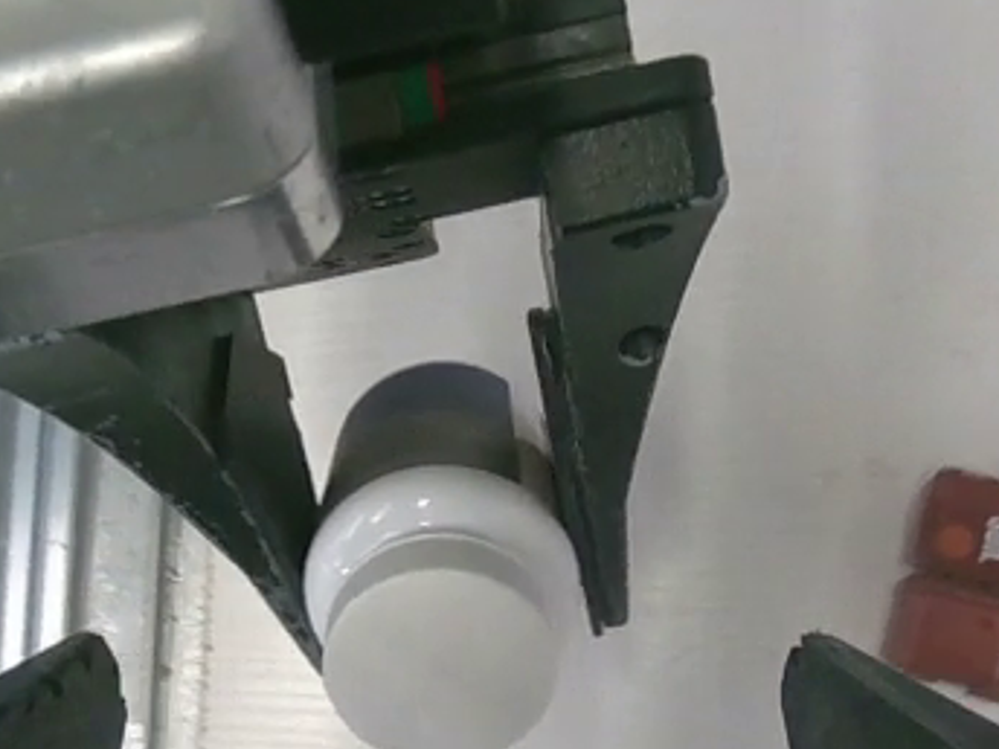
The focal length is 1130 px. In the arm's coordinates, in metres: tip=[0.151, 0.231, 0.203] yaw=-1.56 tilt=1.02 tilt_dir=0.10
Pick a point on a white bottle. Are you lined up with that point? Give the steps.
White bottle: pixel (445, 605)
Spot straight below the gripper: (488, 662)
Gap right in the picture ~ -0.006 m
Gap up in the picture ~ 0.009 m
Picture right, in the arm's axes = (cos(yaw), sin(yaw)) = (cos(-1.56), sin(-1.56)) = (0.011, -1.000)
Picture up, in the arm's axes = (-sin(yaw), cos(yaw)) = (1.000, 0.011)
Move = gap right * picture right + gap up * picture up = -0.006 * (0.011, -1.000) + 0.009 * (1.000, 0.011) = (0.009, 0.006) m
Target = tip + move = (0.151, 0.231) + (0.009, 0.006) = (0.160, 0.237) m
Distance to move = sqrt(0.009**2 + 0.006**2) = 0.011 m
Lined up (within 0.02 m)? 0.011 < 0.02, so yes
